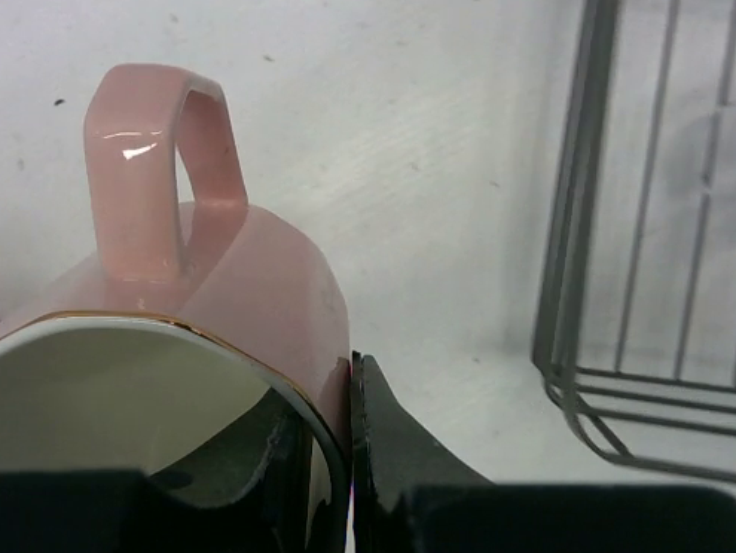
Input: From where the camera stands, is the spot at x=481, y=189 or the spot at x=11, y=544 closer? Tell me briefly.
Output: Going with the spot at x=11, y=544.
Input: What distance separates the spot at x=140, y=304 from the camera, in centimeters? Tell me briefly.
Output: 9.6 cm, roughly.
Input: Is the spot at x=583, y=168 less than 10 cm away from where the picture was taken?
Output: No.
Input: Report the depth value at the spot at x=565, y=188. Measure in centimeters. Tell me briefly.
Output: Maybe 29.5 cm.
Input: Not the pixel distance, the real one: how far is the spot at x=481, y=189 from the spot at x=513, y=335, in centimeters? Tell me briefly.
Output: That's roughly 7.6 cm.
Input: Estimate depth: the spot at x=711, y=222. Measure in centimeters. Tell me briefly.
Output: It's roughly 29.9 cm from the lens.
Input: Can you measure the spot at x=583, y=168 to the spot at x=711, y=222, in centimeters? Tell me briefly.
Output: It comes to 7.4 cm.
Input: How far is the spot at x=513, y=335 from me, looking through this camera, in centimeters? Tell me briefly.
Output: The spot at x=513, y=335 sits about 29.7 cm away.
